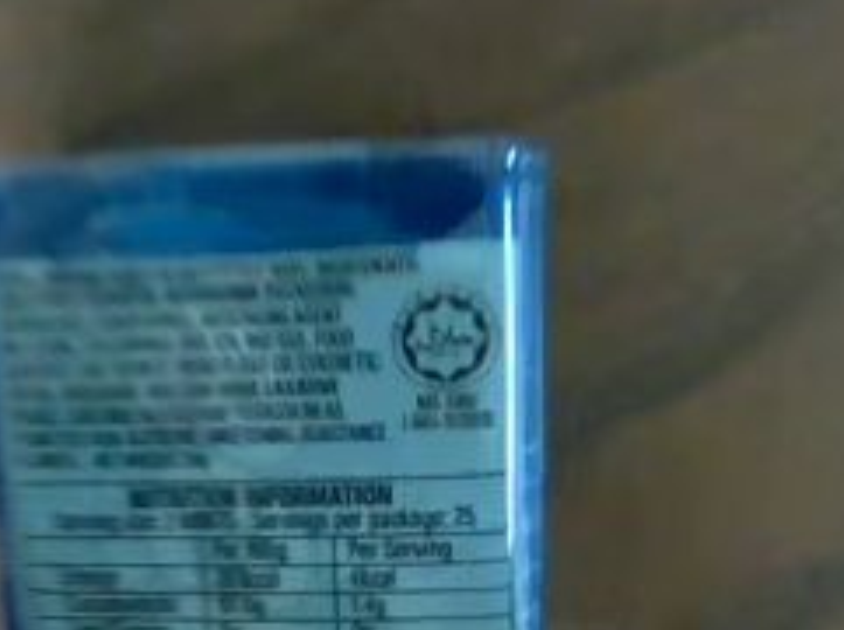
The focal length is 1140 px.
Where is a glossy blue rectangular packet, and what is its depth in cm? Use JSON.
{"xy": [253, 572], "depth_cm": 7.6}
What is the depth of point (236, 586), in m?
0.076
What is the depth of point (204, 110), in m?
0.092
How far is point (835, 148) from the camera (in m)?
0.088
